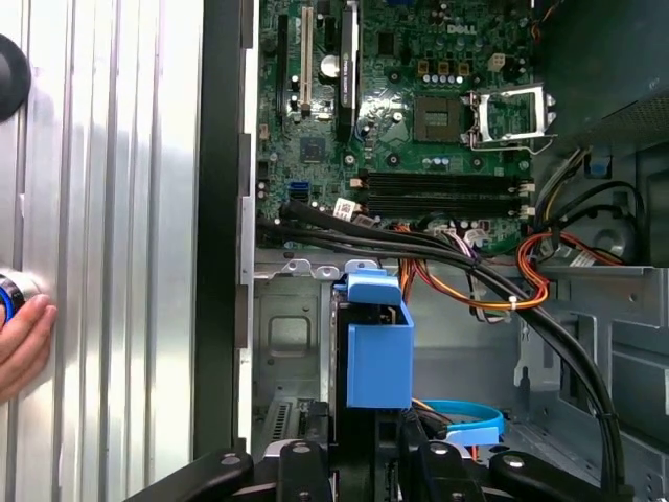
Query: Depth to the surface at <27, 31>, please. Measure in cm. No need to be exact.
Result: The surface at <27, 31> sits about 37cm away.
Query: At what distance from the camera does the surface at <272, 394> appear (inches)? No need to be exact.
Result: I'd say 15in.
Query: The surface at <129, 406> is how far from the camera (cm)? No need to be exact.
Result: I'd say 37cm.
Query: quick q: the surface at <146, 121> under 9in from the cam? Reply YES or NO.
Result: NO
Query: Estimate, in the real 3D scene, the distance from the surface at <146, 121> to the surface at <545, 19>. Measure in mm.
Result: Roughly 369mm in a straight line.
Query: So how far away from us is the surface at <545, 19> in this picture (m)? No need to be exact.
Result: Around 0.36m.
